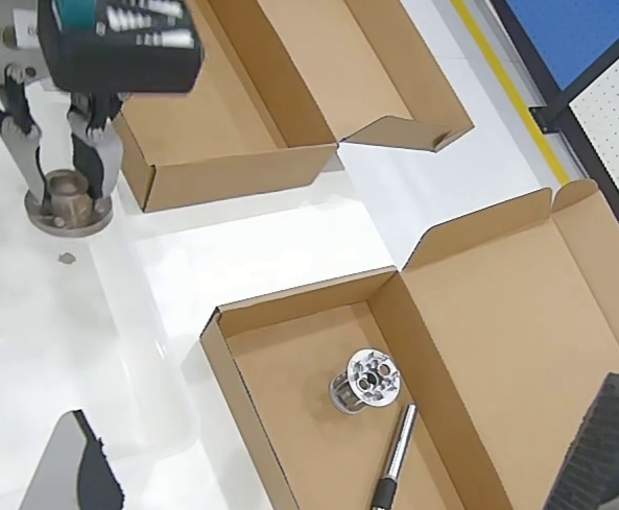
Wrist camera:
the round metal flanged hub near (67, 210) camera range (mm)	382
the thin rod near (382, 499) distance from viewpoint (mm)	434
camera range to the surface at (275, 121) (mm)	635
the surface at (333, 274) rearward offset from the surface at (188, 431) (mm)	138
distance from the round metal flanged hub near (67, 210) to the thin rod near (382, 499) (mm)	353
